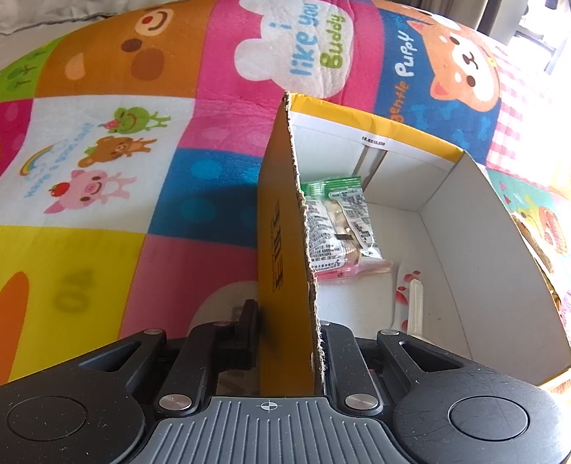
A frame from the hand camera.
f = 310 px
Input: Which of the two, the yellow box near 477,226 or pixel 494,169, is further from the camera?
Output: pixel 494,169
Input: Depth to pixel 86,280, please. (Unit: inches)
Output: 6.0 in
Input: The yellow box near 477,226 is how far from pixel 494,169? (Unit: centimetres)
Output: 27.2 cm
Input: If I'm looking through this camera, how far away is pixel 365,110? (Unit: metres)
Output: 0.338 m
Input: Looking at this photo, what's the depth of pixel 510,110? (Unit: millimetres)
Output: 356 mm
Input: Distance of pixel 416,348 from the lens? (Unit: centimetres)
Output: 8.1 cm
